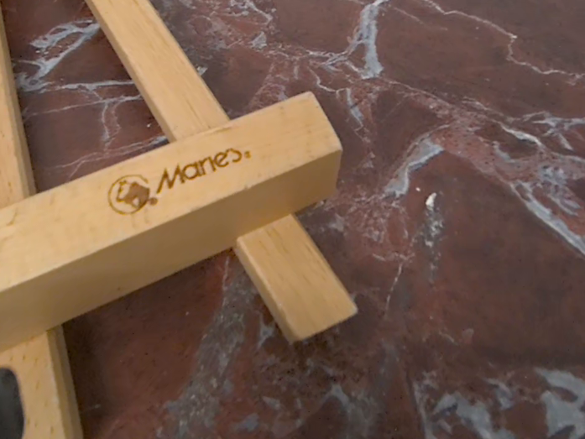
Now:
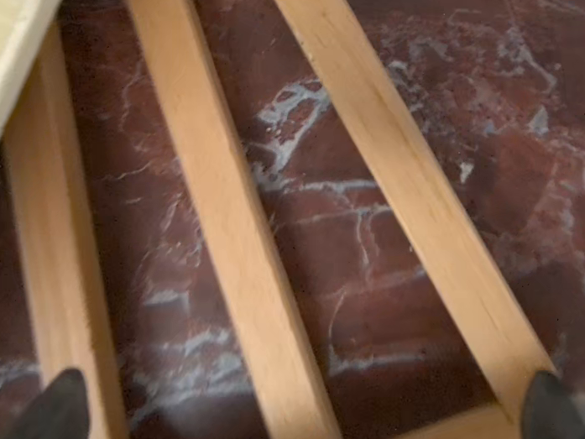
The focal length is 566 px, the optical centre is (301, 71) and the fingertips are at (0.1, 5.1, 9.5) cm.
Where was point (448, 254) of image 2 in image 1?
[163, 71]
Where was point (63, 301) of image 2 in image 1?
out of view
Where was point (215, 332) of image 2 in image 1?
out of view
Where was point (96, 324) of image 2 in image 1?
out of view
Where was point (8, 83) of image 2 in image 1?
out of view
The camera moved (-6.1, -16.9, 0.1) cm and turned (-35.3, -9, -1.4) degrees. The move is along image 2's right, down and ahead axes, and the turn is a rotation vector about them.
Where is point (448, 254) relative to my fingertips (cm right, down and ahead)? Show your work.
Match in image 1: (163, 71)
Lens distortion: small
Without the rotation = (163, 71) rotated by (35.3, 9, 1.4) degrees = (242, -328)
Disparity in y = -328 - 254 = -582 px
Pixels from centre = -328 - 71 = -399 px
Depth = (focal length · move down - pixels from centre · move ahead) / disparity = (566 · (-16.9) - (-399) · 0.1) / (-582) = (-9565.4 - (-39.9)) / (-582) = -9525.5 / (-582) = 16.4 cm
Right of the camera ≈ 4.3 cm
Down from the camera ≈ 4.9 cm
Offset = (right, down, depth) - fingertips = (4.3, 4.9, 16.4) - (0.1, 5.1, 9.5) = (4.2, -0.2, 6.9) cm
Between the fingers? no
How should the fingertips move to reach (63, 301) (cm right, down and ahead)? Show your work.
Match in image 1: out of view, so can't triangulate
Depth by eye ≈ 17.7 cm
Right of the camera ≈ -7.4 cm
Down from the camera ≈ 6.7 cm
Offset = (right, down, depth) - fingertips = (-7.4, 6.7, 17.7) - (0.1, 5.1, 9.5) = (-7.5, 1.6, 8.2) cm
Between the fingers? no
